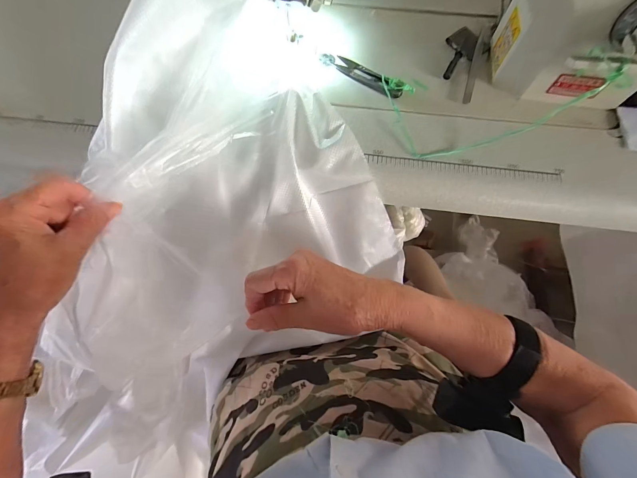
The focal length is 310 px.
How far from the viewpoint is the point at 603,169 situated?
0.338m

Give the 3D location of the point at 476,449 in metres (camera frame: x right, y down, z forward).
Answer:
(0.115, 0.153, 0.227)

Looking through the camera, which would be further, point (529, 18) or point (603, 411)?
point (529, 18)

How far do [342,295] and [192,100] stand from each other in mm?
236

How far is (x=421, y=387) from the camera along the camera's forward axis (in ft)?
1.104

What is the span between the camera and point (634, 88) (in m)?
0.333

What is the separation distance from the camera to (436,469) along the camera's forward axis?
0.706 ft

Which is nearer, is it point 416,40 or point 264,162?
point 264,162

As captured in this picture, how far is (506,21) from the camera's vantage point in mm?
365

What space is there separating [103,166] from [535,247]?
1.049 meters

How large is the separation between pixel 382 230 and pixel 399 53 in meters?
0.228

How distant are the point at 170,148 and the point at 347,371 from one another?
0.292m

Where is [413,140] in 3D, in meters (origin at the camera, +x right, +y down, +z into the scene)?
(0.108, -0.112, 0.355)

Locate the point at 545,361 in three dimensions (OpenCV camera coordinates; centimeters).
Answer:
(18.5, 9.9, 25.3)

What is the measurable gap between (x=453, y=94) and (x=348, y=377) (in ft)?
1.158

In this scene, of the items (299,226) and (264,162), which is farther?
(299,226)

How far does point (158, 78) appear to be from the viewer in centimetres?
31.0

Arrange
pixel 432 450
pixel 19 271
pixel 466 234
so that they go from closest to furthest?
1. pixel 19 271
2. pixel 432 450
3. pixel 466 234

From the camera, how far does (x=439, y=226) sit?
96.9 centimetres

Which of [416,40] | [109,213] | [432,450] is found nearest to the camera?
[432,450]

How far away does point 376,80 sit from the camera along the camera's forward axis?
38.3 cm

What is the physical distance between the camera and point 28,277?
205 millimetres

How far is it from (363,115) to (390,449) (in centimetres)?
33.3
